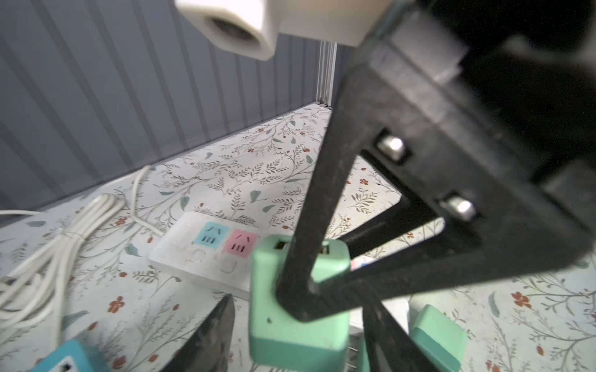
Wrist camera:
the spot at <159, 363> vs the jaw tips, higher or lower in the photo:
Lower.
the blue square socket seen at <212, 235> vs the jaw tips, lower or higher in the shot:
Higher.
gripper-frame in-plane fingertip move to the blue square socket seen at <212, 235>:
110 millimetres to the left, 88 millimetres down.
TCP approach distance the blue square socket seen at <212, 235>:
156 millimetres.
